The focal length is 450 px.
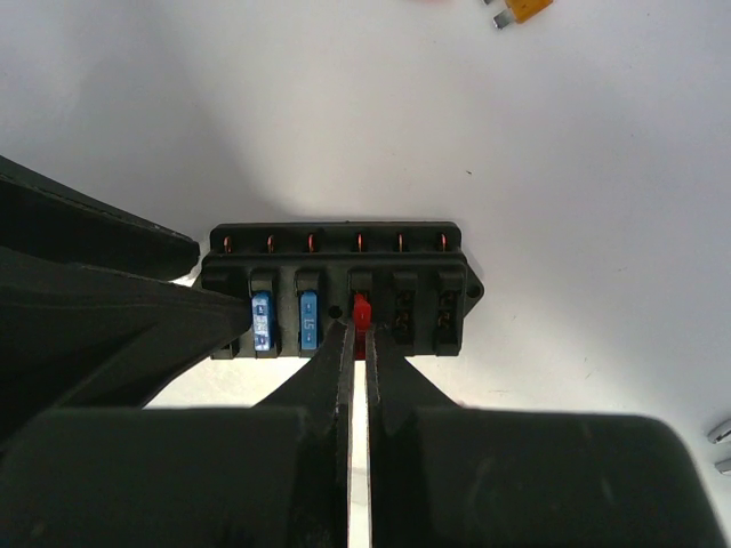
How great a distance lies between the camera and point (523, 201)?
0.17 m

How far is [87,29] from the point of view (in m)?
0.15

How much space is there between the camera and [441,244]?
0.16 metres

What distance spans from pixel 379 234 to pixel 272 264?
4.0cm

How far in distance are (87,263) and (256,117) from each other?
7.5 cm

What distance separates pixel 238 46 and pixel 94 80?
0.05 m

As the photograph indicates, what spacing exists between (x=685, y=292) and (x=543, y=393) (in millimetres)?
72

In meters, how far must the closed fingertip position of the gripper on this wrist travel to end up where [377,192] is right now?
0.06

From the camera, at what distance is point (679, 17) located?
153mm

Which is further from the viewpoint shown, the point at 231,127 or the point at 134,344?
the point at 231,127

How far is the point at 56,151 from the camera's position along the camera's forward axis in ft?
0.54

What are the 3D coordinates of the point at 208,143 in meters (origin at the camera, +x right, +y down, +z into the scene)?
(-0.059, -0.049, 0.165)

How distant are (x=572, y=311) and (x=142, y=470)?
0.613 feet

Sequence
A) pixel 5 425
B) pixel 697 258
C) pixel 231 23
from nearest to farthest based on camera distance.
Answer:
pixel 5 425 < pixel 231 23 < pixel 697 258

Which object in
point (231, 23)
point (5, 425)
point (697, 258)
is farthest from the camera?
point (697, 258)

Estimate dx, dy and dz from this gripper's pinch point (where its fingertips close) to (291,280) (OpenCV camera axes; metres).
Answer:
(-0.021, -0.017, 0.005)

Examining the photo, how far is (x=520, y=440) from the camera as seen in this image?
0.03m

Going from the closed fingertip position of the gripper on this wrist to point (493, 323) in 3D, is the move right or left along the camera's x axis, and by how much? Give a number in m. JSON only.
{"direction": "right", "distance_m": 0.058}

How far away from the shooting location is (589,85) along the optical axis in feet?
0.53

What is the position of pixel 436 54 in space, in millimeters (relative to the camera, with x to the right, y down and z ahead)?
(24, -78, 156)

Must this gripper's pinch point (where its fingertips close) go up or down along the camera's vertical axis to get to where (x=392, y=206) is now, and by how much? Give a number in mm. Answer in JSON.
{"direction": "up", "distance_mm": 45}

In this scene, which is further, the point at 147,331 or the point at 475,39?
the point at 475,39

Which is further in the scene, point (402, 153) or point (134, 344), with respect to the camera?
point (402, 153)

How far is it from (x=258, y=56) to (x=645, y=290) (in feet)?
0.58

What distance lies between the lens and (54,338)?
0.313 ft

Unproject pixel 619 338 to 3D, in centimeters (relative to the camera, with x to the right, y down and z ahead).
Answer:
(10.8, 2.7, 19.2)

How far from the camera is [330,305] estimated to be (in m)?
0.16
